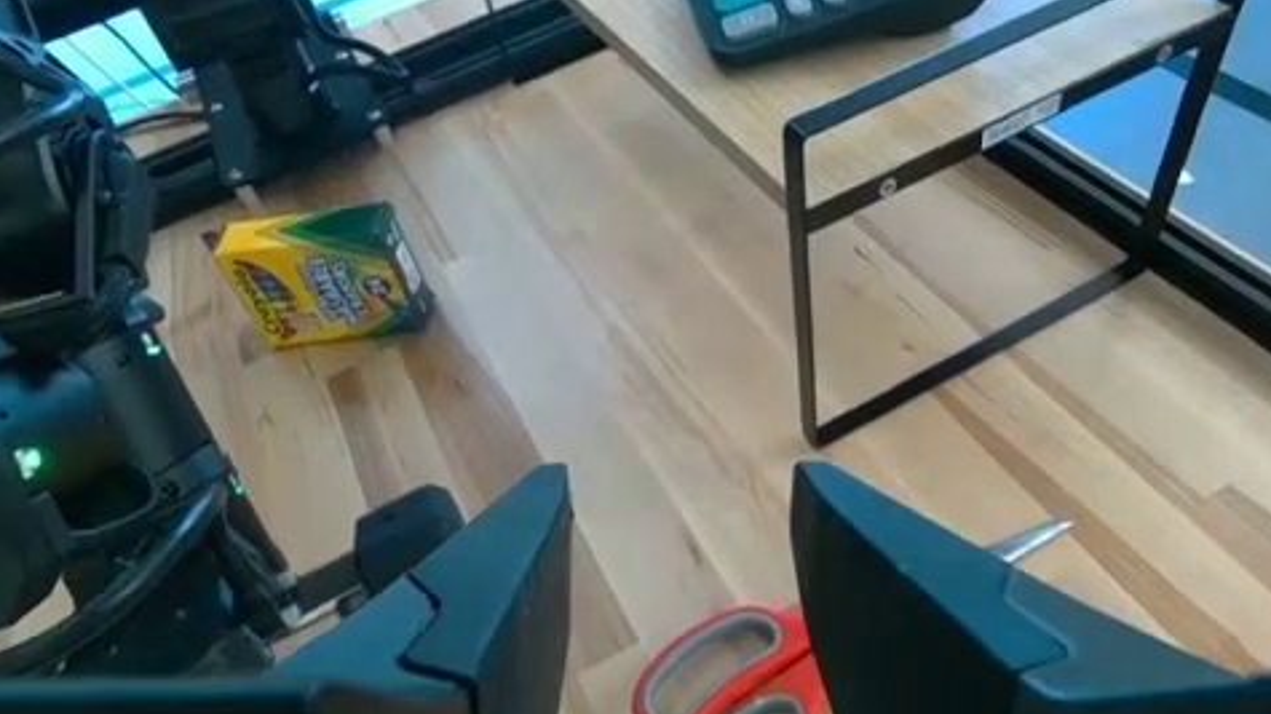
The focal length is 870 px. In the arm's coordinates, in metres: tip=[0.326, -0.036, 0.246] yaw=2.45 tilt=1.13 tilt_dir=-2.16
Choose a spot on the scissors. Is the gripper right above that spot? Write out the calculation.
Scissors: at (771, 685)
Going straight down, the gripper lands: below the image
Gap right in the image ≈ 0.001 m
Gap up in the image ≈ 0.079 m
Image right, in the arm's axes = (cos(yaw), sin(yaw)) = (cos(2.45), sin(2.45)) = (-0.770, 0.638)
Image up, in the arm's axes = (-sin(yaw), cos(yaw)) = (-0.638, -0.770)
Move = gap right × image right + gap up × image up = 0.001 × (-0.770, 0.638) + 0.079 × (-0.638, -0.770) = (-0.051, -0.060) m
New position = tip + move = (0.326, -0.036) + (-0.051, -0.060) = (0.275, -0.096) m
Length of the move = √((-0.051)² + (-0.060)²) = 0.079 m
Lined up (within 0.02 m)? 0.079 ≥ 0.02, so no
